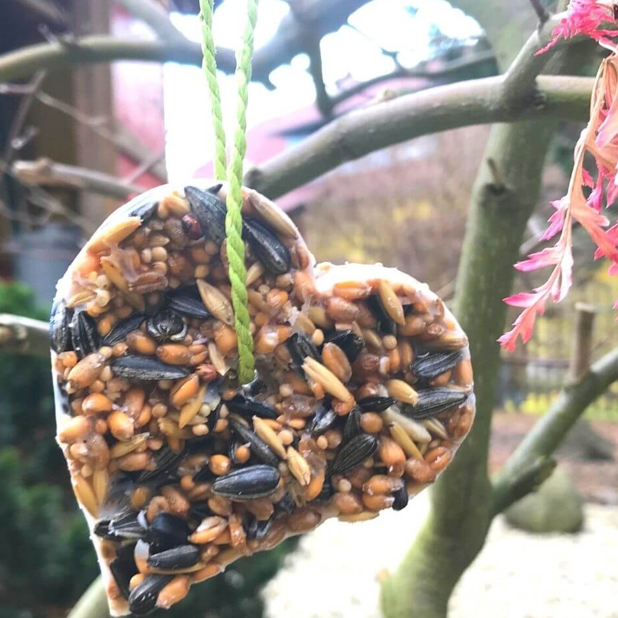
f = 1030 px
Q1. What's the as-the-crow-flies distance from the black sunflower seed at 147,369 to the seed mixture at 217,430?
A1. Around 0.015 m

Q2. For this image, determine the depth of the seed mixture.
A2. Around 0.161 m

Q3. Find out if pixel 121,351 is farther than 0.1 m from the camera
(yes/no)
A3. Yes

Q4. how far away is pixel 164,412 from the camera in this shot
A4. Around 0.158 m

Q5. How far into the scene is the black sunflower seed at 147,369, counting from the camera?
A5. Around 0.155 m

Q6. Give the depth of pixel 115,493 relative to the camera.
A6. Around 0.161 m

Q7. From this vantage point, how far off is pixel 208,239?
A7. Around 0.154 m

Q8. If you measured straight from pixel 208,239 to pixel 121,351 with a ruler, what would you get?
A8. Around 0.022 m

